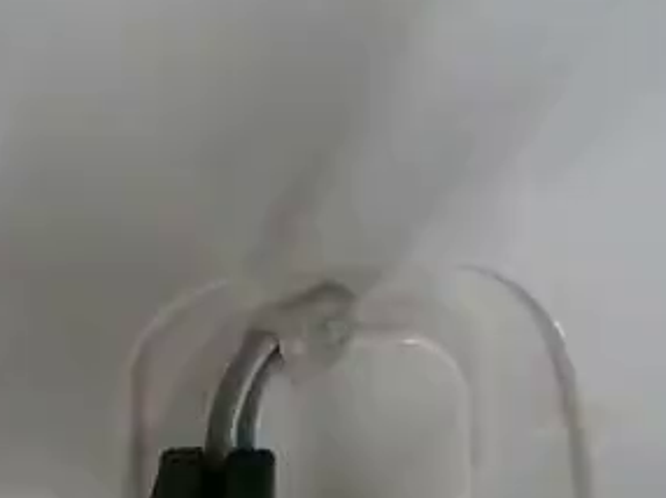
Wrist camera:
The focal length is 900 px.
The distance between the lens and pixel <201, 131> is 169 mm.
Pixel <24, 427> sits 176 mm from the camera.
Pixel <345, 324> appears at a camera distance of 182 mm.
The estimated distance from pixel <201, 131> to pixel <136, 31> is 22 mm.
The distance from pixel <24, 427> to pixel <52, 145> is 56 mm.
Along the camera's viewing axis, pixel <52, 145> is 165 mm out.
